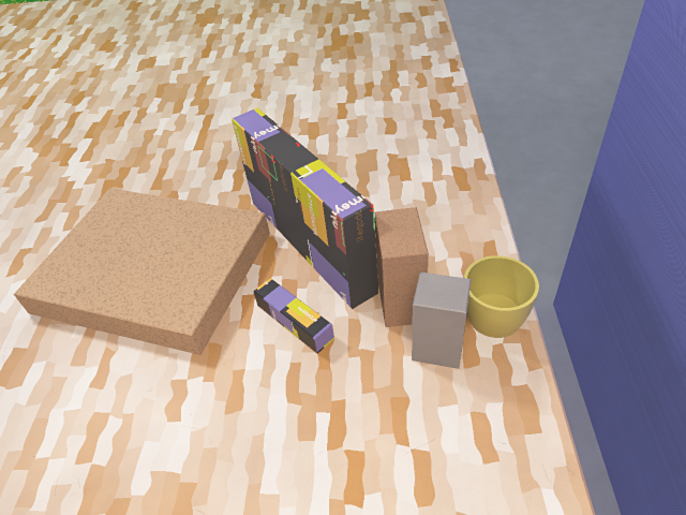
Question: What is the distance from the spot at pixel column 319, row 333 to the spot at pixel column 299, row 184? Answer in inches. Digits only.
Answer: 4

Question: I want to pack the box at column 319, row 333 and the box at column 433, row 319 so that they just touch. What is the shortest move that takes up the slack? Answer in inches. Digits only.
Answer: 2

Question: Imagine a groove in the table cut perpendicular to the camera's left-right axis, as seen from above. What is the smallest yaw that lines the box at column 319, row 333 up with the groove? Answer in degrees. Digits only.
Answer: 41

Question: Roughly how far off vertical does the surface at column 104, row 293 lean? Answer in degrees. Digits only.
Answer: 90

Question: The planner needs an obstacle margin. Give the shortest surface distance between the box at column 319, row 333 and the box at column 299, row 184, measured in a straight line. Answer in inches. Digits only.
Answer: 1

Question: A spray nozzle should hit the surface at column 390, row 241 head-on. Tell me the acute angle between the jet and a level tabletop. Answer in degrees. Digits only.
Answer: 90

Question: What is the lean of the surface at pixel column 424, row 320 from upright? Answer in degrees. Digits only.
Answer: 0

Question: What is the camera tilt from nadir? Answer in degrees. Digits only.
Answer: 44

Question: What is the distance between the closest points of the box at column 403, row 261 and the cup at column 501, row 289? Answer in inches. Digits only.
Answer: 1

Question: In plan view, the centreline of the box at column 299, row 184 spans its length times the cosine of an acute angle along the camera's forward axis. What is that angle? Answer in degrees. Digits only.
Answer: 30

